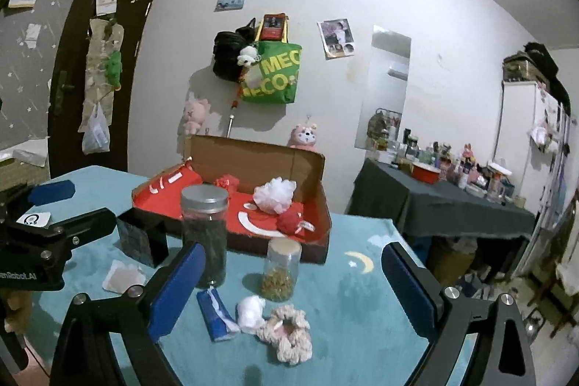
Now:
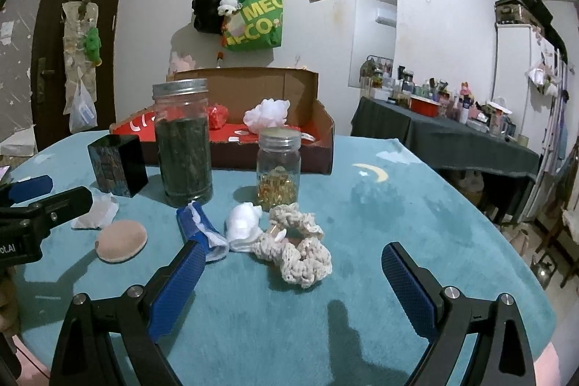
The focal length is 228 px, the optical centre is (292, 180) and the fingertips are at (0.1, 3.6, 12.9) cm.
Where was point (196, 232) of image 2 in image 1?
[216, 318]
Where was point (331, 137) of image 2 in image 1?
[327, 236]
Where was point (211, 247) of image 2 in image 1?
[228, 331]
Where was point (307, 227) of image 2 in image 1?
[298, 323]
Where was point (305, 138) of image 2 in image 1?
[306, 228]
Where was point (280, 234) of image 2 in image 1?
[278, 324]
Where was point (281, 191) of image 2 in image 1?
[281, 287]
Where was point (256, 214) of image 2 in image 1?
[261, 305]
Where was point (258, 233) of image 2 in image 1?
[262, 323]
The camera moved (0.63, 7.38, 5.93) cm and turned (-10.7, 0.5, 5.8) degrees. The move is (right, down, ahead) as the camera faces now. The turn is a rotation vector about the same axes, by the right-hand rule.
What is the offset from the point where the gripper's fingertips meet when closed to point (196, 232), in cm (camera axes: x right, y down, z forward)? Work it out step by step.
Match in image 1: (216, 318)
Lens distortion: too large to triangulate
Depth ≈ 16.5 cm
Right of the camera ≈ -7.5 cm
Down from the camera ≈ 4.2 cm
Offset = (right, down, depth) − fingertips = (-7.5, 4.2, 16.5) − (0.1, 3.6, 12.9) = (-7.6, 0.6, 3.6) cm
Would closing now pinch that exact spot? no
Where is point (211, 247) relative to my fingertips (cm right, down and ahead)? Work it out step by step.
Match in image 1: (228, 331)
Lens distortion: too large to triangulate
Depth ≈ 15.4 cm
Right of the camera ≈ -5.9 cm
Down from the camera ≈ 4.9 cm
Offset = (right, down, depth) − fingertips = (-5.9, 4.9, 15.4) − (0.1, 3.6, 12.9) = (-6.0, 1.3, 2.5) cm
Would closing now pinch that exact spot? no
